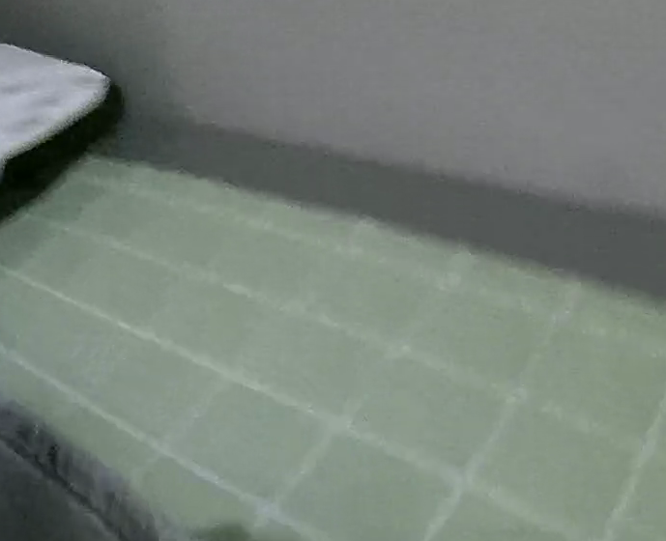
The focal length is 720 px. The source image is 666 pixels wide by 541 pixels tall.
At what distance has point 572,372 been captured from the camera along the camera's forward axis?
22.6 centimetres

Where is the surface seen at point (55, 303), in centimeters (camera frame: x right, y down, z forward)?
(-12.0, 1.3, 29.7)

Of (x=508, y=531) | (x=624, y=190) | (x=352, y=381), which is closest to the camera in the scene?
(x=508, y=531)

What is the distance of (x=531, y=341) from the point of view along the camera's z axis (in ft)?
0.787

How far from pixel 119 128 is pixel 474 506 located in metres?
0.321

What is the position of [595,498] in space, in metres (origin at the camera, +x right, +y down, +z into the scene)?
(0.076, 0.061, 0.189)

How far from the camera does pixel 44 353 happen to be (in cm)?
27.2

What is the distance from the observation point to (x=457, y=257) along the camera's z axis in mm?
280

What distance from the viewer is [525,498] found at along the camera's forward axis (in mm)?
193

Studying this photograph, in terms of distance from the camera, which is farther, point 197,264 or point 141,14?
point 141,14

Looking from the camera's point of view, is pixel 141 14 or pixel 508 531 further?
pixel 141 14

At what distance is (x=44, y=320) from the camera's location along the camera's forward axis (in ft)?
0.948

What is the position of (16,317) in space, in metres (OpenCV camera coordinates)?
(-0.137, 0.018, 0.294)

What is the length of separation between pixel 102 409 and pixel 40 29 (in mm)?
282

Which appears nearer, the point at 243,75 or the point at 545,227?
the point at 545,227

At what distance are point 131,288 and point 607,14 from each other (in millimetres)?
219

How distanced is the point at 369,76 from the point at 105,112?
174 millimetres

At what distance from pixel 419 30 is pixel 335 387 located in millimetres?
152

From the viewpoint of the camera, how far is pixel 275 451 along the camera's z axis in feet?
0.719

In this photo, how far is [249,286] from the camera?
11.23 inches

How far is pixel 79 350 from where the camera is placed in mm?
270

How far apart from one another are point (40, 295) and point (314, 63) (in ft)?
0.541

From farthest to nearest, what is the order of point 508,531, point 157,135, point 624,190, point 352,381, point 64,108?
point 157,135
point 64,108
point 624,190
point 352,381
point 508,531
